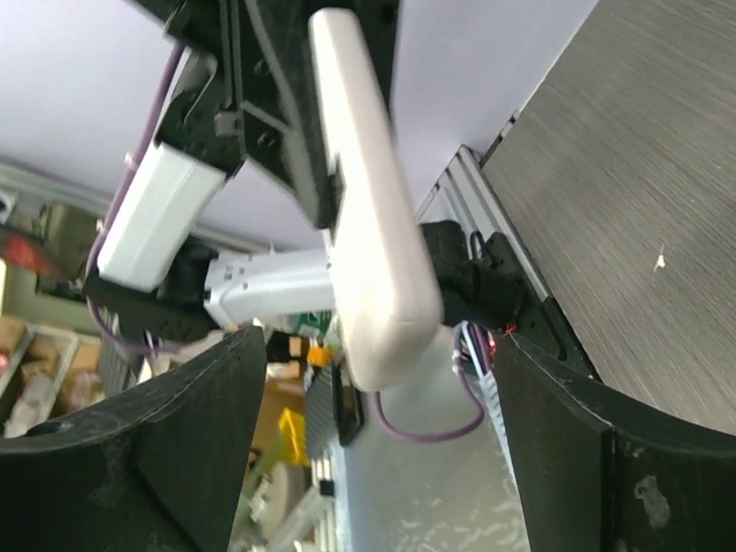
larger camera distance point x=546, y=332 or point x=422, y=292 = point x=546, y=332
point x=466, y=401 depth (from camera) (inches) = 22.5
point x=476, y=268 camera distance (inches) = 20.0
